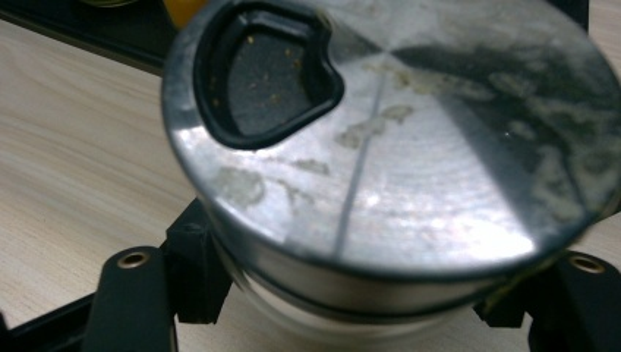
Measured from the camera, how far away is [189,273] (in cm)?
7.5

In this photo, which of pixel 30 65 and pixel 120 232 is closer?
pixel 120 232

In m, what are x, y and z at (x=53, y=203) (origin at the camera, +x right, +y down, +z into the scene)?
(-0.126, 0.013, 0.155)

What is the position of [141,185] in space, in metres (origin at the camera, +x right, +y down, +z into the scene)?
(-0.085, 0.004, 0.160)

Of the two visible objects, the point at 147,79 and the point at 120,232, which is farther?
the point at 147,79

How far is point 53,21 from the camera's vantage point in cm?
21.2

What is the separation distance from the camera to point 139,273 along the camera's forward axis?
64mm

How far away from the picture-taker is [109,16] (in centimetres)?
21.4

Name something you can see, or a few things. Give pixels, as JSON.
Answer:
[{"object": "metal-lidded jar", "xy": [396, 138]}]

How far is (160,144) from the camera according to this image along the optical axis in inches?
6.79

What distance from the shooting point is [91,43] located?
0.204 meters

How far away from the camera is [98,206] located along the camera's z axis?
15.4 cm

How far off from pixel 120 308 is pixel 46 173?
14.9cm

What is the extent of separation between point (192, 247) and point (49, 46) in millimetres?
226

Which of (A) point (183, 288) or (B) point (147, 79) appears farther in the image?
(B) point (147, 79)

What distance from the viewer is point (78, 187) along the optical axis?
0.159 metres

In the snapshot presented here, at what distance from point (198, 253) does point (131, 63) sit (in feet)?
0.576

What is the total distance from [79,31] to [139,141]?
102 millimetres
